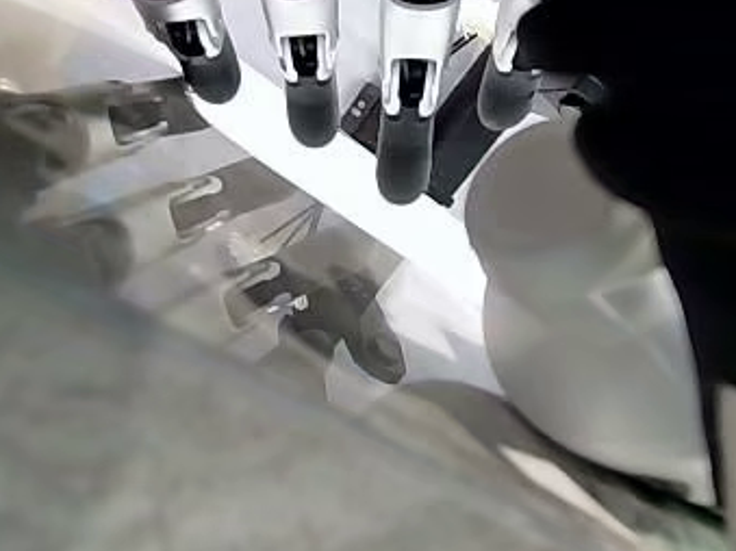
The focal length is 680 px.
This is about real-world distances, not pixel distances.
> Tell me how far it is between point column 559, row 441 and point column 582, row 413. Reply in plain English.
Around 0.4 in.
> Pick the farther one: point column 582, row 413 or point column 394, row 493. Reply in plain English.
Point column 582, row 413 is the more distant one.
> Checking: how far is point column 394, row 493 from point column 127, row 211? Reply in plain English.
Just about 3.3 in.
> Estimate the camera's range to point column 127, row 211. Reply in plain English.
Somewhere near 5.9 in.
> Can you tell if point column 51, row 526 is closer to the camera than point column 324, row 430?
yes
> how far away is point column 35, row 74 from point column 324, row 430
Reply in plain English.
The distance is about 4.3 in.
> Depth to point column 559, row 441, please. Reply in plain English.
5.9 in or so.
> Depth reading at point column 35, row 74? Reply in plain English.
About 6.2 in from the camera.
